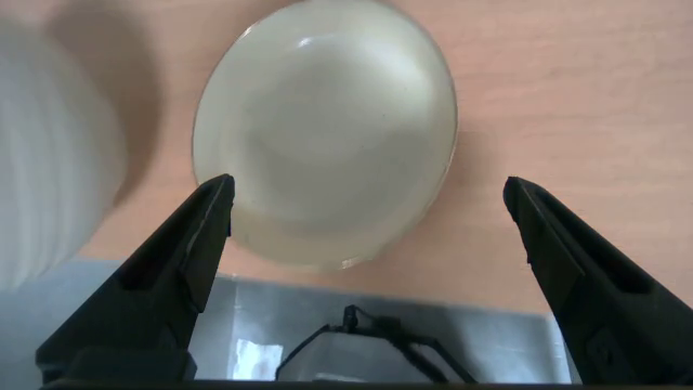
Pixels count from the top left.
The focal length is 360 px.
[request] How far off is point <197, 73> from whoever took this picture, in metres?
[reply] 0.255 metres
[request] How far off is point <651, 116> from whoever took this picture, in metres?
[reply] 0.174 metres
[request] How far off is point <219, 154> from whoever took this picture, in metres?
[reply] 0.219 metres
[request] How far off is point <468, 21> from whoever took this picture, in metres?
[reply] 0.210 metres
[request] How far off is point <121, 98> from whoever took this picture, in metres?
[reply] 0.268 metres
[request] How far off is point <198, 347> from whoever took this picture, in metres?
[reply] 0.940 metres
